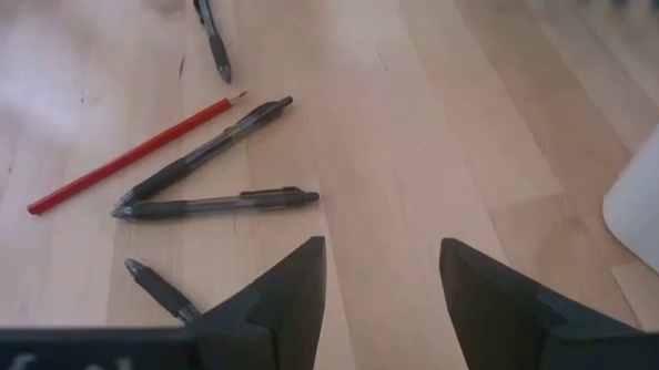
**Question:** left shift needed to align gripper with the red pencil at (x=94, y=176)?
A. Yes
B. No
**Answer:** A.

**Question:** Is the white bin at (x=657, y=199) within a radius of 9 cm around the gripper fingertips?
A. No
B. Yes
**Answer:** A.

**Question:** From the wrist camera, does the black pen at (x=169, y=297) show up left or right of the gripper?
A. left
B. right
**Answer:** A.

**Question:** Depth of the red pencil at (x=94, y=176) from the viewer?
A. 12.2 cm
B. 26.1 cm
**Answer:** B.

**Question:** Robot self-check: advance 20 cm in gripper direction; still short of the black pen at (x=169, y=297)?
A. Yes
B. No
**Answer:** B.

